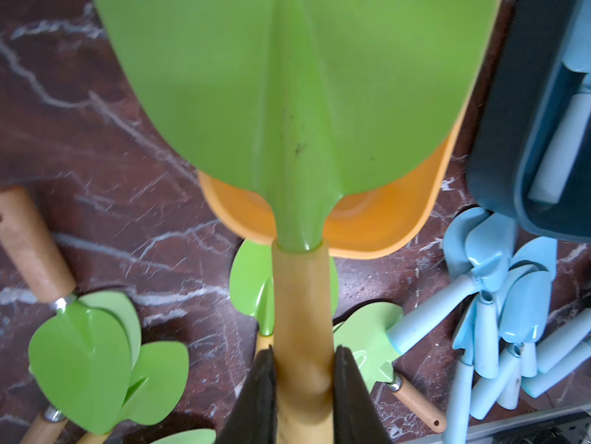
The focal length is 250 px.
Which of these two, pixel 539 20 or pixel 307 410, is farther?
pixel 539 20

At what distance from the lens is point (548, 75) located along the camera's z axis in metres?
0.172

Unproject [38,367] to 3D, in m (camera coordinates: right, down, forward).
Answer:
(-0.210, 0.112, 0.213)

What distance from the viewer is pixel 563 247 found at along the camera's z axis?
30.9 centimetres

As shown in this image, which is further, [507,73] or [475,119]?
[475,119]

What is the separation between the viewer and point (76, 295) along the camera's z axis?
0.209 m

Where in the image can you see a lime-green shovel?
(297, 96)

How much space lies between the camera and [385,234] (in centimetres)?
19.4

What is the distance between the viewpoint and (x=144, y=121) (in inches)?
7.52

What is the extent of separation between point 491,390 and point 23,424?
0.506 m

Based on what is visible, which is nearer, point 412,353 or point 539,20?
point 539,20

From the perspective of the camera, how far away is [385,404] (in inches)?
12.38

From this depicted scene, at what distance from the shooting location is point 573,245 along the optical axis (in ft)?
1.024

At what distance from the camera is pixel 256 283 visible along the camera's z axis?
234mm

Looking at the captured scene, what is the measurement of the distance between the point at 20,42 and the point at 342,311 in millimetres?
320

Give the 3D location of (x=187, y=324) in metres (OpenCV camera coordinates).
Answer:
(-0.101, 0.091, 0.239)

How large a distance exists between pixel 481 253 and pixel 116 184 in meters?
0.342

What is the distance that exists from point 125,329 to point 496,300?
0.391m
